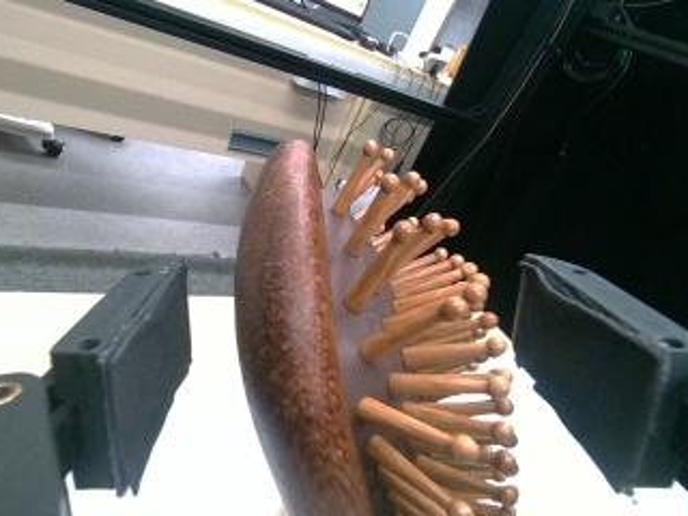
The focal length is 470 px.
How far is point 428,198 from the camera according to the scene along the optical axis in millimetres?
1402

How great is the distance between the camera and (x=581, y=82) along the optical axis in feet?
4.191

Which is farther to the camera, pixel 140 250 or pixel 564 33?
pixel 140 250

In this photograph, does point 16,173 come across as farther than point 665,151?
Yes

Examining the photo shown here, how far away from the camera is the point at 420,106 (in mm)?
1189

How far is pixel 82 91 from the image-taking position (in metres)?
1.097

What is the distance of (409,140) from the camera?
5.291 ft

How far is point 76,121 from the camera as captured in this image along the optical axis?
113.5 centimetres

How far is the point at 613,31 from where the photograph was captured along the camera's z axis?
3.810 ft

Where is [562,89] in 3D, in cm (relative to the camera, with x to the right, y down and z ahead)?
(57.8, -45.0, 128.9)

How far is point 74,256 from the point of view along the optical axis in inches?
47.80

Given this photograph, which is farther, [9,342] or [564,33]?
[564,33]

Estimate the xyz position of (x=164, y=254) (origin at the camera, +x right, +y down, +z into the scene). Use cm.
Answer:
(-55.1, -1.0, 139.0)

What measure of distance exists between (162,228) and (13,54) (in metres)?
0.641

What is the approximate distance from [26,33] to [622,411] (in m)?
1.272

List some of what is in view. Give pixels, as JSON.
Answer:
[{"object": "brush", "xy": [291, 345]}]

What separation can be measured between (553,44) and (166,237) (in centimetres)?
121.4

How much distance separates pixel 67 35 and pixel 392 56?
0.937 metres
